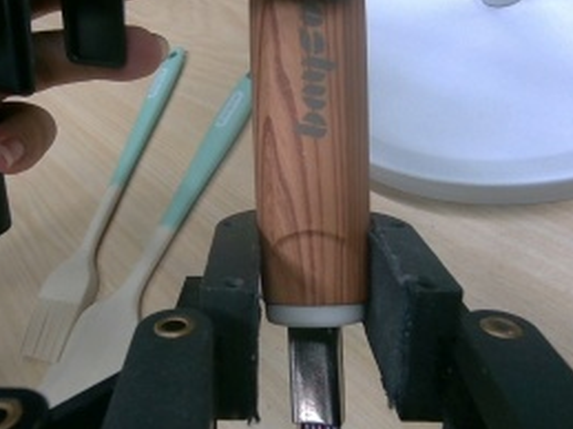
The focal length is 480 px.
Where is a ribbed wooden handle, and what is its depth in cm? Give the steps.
Position in the image: (306, 27)
Edge pixels: (254, 145), (365, 141)
Apparent span = √((365 - 254)² + (145 - 141)²) = 111 px
Actual span ≈ 2.1 cm
Distance from the camera = focal length × actual span / apparent span = 480 × 2.1 / 111 = 9.1 cm
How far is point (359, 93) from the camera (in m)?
0.089
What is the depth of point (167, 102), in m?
0.293
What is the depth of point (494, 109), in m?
0.188
